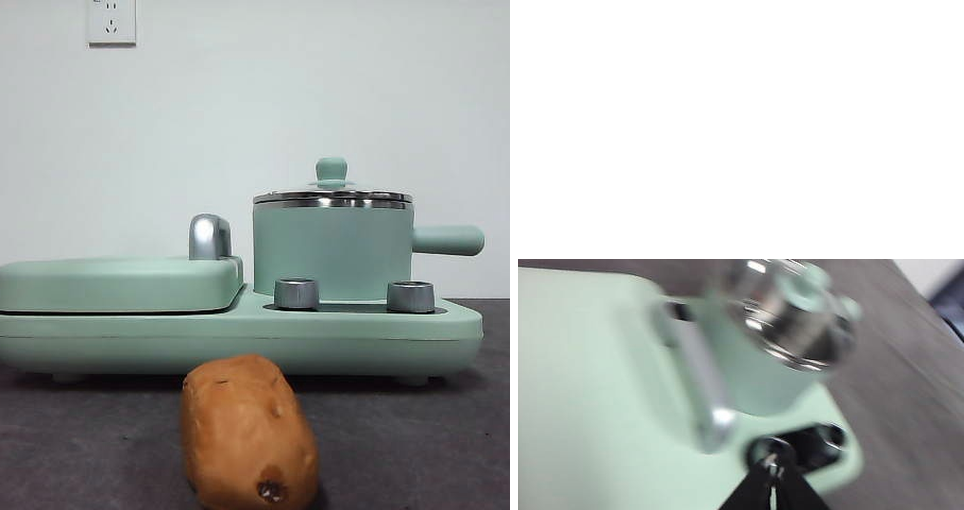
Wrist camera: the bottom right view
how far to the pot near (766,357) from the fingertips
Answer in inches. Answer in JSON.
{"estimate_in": 10.0}
